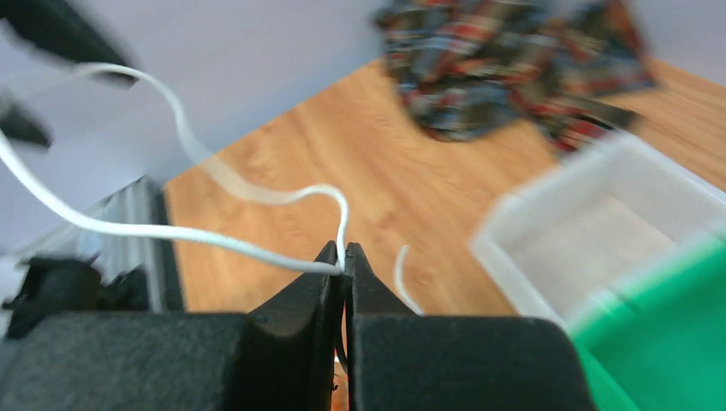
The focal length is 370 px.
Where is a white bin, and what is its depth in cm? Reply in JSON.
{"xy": [578, 233], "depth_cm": 38.3}
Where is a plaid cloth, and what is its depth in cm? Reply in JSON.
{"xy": [487, 64], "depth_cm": 52.0}
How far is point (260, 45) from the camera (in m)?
0.616
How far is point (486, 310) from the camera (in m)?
0.367
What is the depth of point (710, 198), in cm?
29.3
